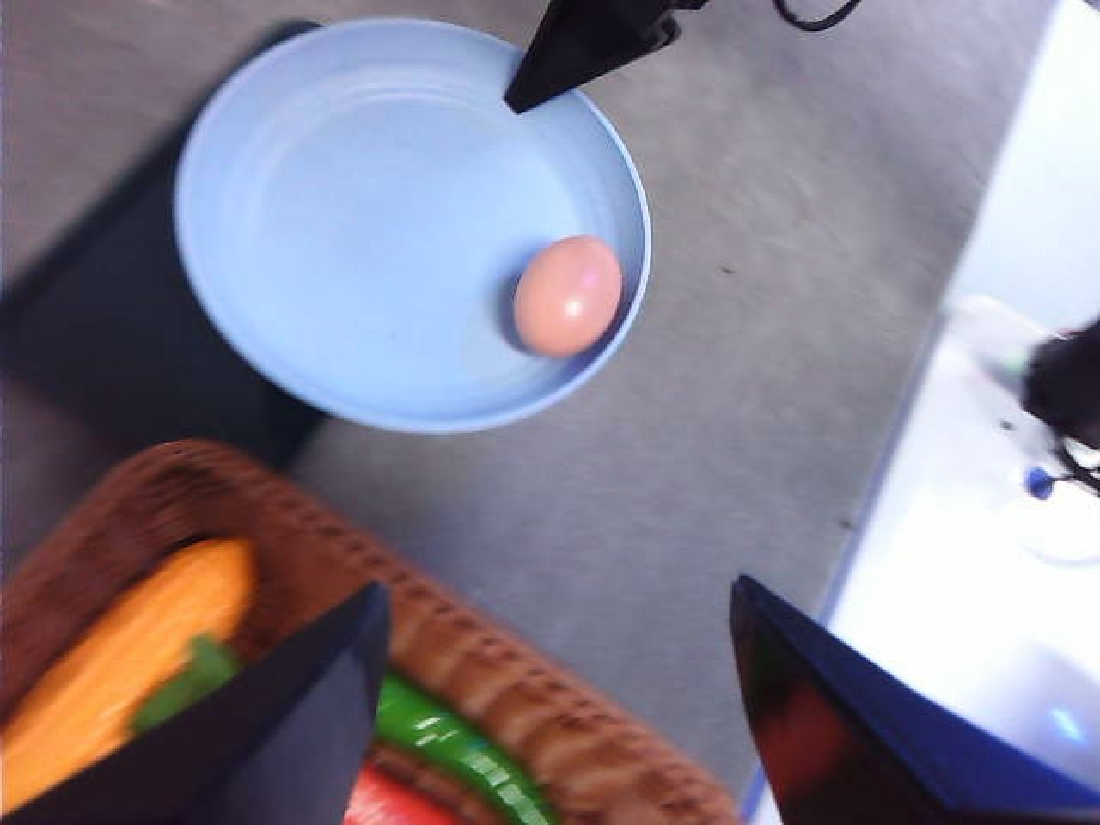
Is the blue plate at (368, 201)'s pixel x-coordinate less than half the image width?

Yes.

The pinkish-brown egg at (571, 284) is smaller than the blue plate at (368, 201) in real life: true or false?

True.

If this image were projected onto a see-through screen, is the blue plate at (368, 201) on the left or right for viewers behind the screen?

Right.

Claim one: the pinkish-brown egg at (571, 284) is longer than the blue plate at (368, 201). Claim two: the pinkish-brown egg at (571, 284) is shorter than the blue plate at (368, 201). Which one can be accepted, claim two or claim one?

Claim two.

